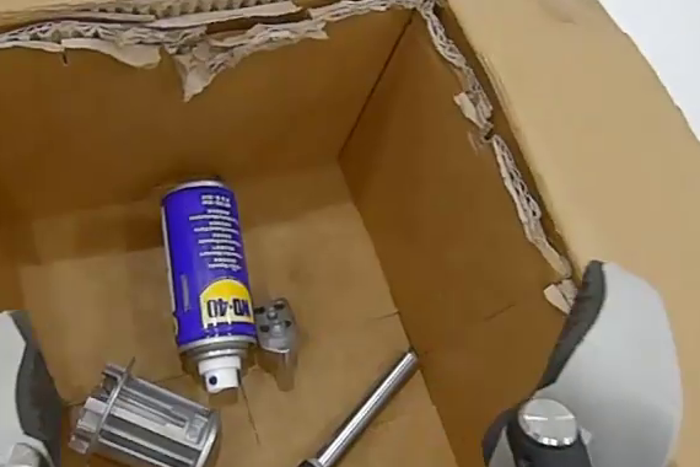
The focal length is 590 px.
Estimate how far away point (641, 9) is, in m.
1.59
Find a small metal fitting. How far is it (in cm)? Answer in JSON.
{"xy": [280, 328], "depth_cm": 34.3}
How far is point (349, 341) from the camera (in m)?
0.37
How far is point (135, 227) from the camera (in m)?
0.37
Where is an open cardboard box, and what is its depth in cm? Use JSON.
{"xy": [426, 218], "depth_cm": 32.7}
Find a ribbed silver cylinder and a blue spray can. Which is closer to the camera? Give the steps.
Ribbed silver cylinder: at (145, 429), depth ≈ 28.3 cm
Blue spray can: at (210, 273), depth ≈ 32.3 cm
Depths: 28.3 < 32.3
Closer: ribbed silver cylinder
